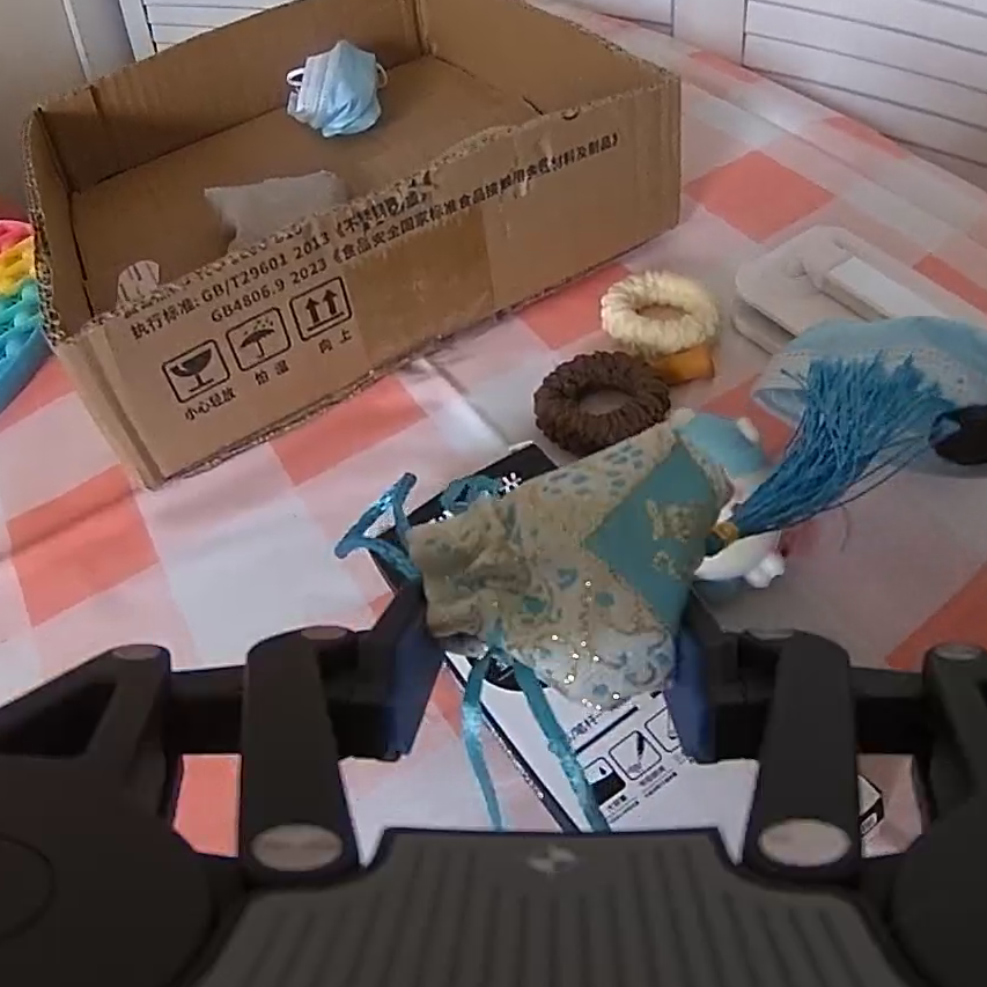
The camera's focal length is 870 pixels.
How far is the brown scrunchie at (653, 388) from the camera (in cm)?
31.2
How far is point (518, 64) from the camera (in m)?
0.435
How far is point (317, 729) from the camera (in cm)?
7.8
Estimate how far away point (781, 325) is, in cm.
32.2
